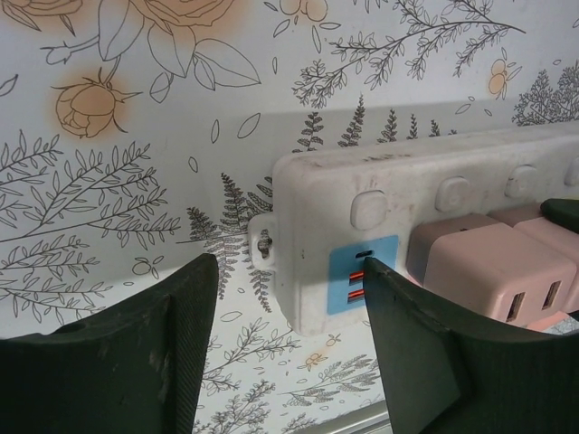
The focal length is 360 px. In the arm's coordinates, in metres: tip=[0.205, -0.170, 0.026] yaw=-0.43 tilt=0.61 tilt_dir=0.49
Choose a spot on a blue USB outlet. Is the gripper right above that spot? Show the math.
Blue USB outlet: at (346, 259)
Spot straight below the gripper: (289, 262)
Offset right in the image ~ 0.021 m
Offset up in the image ~ 0.003 m
Image right, in the arm's axes = (cos(yaw), sin(yaw)) = (cos(-0.43), sin(-0.43)) = (0.909, -0.417)
Image up, in the arm's axes = (-sin(yaw), cos(yaw)) = (0.417, 0.909)
Move = offset right * image right + offset up * image up = 0.021 * (0.909, -0.417) + 0.003 * (0.417, 0.909) = (0.020, -0.006) m
Target = tip + move = (0.205, -0.170) + (0.020, -0.006) = (0.225, -0.176) m
Length of the move = sqrt(0.020**2 + (-0.006)**2) = 0.021 m
Lined up (within 0.02 m)? 0.021 >= 0.02, so no
